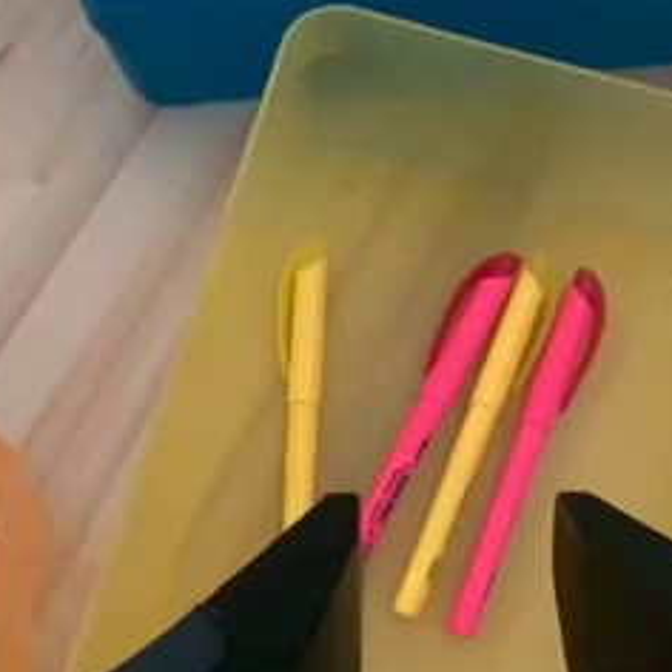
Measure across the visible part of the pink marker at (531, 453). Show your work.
True span: about 13.6 cm
Edge pixels: (463, 636), (597, 279)
Span in pixels = sqrt((597 - 463)^2 + (636 - 279)^2) = 381 px
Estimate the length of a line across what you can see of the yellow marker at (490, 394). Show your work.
True span: about 12.8 cm
Edge pixels: (402, 614), (538, 276)
Span in pixels = sqrt((538 - 402)^2 + (614 - 276)^2) = 364 px
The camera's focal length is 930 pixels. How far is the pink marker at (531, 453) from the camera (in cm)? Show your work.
Depth = focal length * true span / span in pixels = 930 * 13.6 / 381 = 33.2 cm
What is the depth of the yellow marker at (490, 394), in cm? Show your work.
Depth = focal length * true span / span in pixels = 930 * 12.8 / 364 = 32.7 cm
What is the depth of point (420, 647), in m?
0.30
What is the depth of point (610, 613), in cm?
8.5
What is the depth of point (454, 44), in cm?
29.7
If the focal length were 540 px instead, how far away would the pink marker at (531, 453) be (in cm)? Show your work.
Depth = focal length * true span / span in pixels = 540 * 13.6 / 381 = 19.3 cm
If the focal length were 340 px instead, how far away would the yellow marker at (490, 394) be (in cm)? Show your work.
Depth = focal length * true span / span in pixels = 340 * 12.8 / 364 = 12.0 cm
